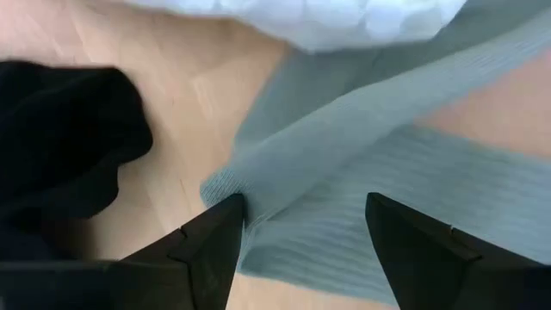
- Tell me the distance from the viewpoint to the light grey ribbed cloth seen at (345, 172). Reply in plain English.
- The camera sees the light grey ribbed cloth seen at (345, 172) at a depth of 12.6 cm.
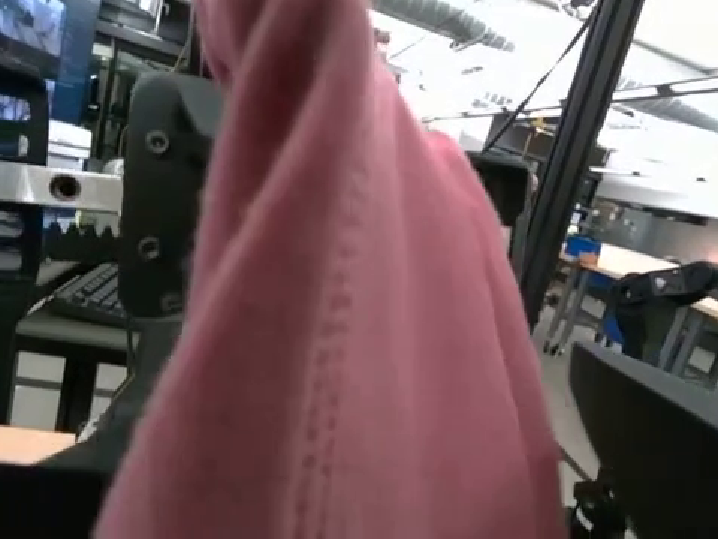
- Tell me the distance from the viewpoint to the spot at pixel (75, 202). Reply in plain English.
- The camera sees the spot at pixel (75, 202) at a depth of 12.7 cm.
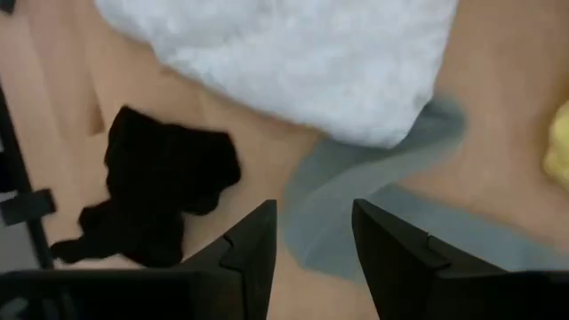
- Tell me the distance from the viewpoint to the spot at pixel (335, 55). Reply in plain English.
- The camera sees the spot at pixel (335, 55) at a depth of 18.0 cm.
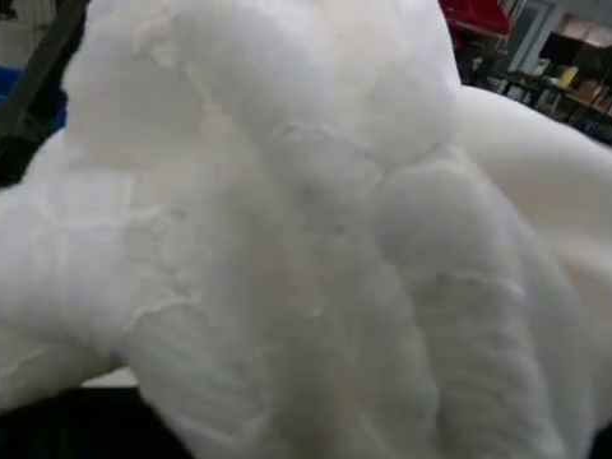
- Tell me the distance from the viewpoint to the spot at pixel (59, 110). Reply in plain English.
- The camera sees the spot at pixel (59, 110) at a depth of 46.7 cm.
